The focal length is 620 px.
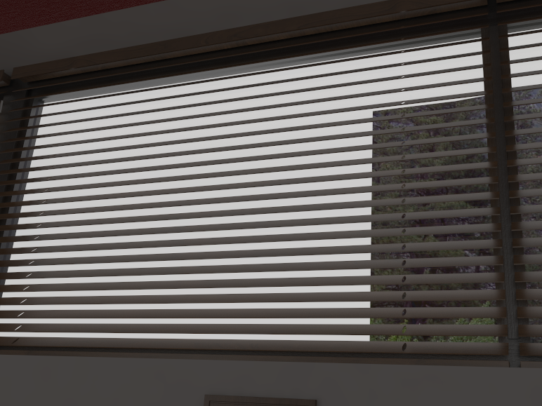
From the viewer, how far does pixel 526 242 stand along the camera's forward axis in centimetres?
123

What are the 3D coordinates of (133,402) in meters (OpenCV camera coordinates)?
(-0.25, 0.36, 1.14)

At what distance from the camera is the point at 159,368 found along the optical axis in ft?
3.73

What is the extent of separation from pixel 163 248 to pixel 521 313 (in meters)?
0.89

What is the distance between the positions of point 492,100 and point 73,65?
1.21 meters

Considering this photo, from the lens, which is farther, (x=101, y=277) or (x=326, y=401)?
(x=101, y=277)

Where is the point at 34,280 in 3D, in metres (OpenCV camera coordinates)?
(-0.66, 0.22, 1.76)

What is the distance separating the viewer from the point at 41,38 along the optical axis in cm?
181

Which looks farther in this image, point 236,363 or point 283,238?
point 283,238

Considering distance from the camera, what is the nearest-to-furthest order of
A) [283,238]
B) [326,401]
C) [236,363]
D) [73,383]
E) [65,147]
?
[326,401] < [236,363] < [73,383] < [283,238] < [65,147]

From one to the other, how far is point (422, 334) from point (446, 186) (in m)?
0.32

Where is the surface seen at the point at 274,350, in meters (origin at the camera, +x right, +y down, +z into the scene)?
(0.01, 0.32, 1.35)

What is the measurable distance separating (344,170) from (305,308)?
0.35 m

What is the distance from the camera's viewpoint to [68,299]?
1.63 meters

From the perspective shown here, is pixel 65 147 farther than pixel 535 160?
Yes

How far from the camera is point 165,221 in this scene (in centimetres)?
166

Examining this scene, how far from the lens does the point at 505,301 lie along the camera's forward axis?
4.11 feet

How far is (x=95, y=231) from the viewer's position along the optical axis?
5.70ft

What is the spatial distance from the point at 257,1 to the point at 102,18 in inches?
17.2

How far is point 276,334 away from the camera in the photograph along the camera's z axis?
136cm

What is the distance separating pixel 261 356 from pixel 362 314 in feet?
0.78

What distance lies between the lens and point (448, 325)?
1253mm

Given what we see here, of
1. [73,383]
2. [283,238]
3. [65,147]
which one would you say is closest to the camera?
[73,383]
